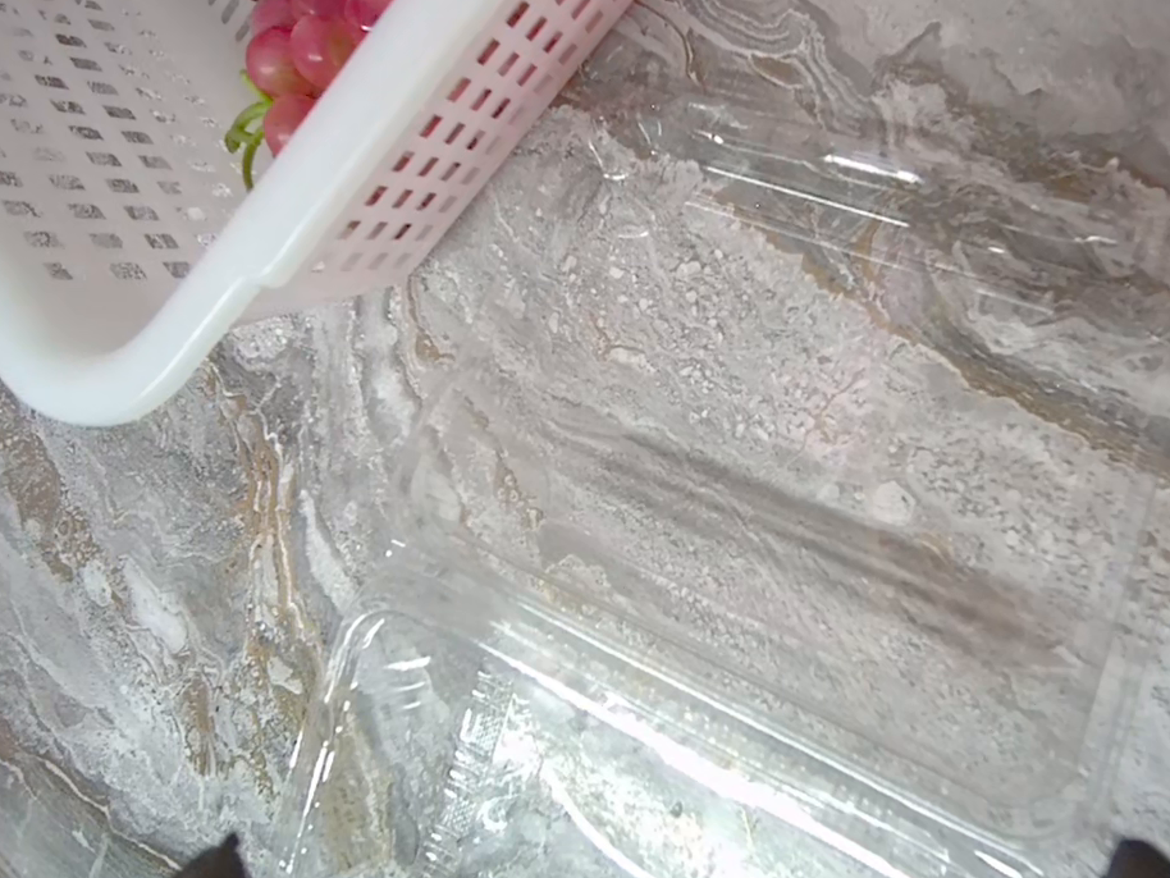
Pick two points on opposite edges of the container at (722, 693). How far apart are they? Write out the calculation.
Physical size ≈ 21.2 cm
Opposite edges: (381, 574), (1112, 760)
Size in pixels = √((1112 − 381)² + (760 − 574)²) = 754 px
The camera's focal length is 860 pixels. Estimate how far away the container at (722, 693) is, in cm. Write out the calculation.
Depth = focal length × physical size / size in pixels = 860 × 21.2 / 754 = 24.2 cm
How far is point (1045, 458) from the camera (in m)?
0.213
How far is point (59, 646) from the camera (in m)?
0.329
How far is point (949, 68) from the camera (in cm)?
22.3
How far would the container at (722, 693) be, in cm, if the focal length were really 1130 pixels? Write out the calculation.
Depth = focal length × physical size / size in pixels = 1130 × 21.2 / 754 = 31.8 cm
